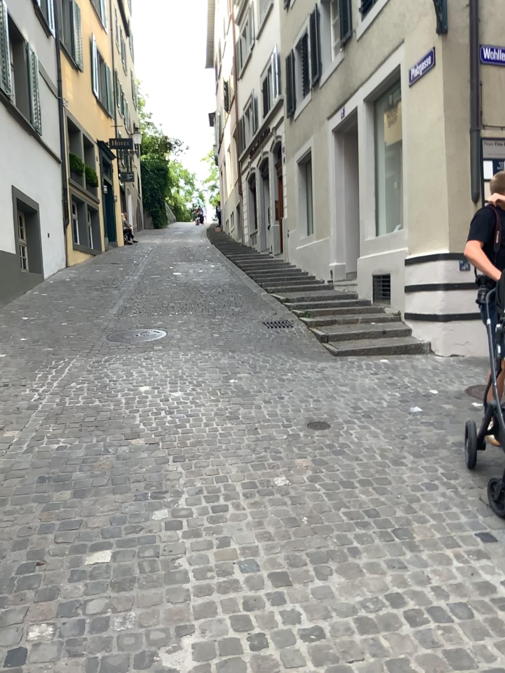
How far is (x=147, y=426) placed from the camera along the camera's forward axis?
13.2 feet

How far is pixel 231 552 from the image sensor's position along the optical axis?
2.52 metres

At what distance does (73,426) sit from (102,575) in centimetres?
183

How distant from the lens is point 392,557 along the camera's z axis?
2469 millimetres

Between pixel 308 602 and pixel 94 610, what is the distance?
0.82 m

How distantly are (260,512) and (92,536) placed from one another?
0.83 metres

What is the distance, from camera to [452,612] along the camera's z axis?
2.12m

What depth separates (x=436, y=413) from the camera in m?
4.25

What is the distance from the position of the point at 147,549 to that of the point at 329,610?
87cm

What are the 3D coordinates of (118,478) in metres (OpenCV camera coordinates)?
(-0.77, 0.86, 3.23)

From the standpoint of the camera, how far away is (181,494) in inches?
120

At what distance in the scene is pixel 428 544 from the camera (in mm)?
2576

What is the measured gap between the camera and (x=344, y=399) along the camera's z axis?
15.1 feet

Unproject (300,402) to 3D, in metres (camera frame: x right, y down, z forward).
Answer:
(0.39, 0.60, 4.55)

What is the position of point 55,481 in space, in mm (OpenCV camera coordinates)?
(-1124, 871, 3201)

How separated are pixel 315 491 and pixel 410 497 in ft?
1.66

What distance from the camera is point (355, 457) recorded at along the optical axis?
3506mm
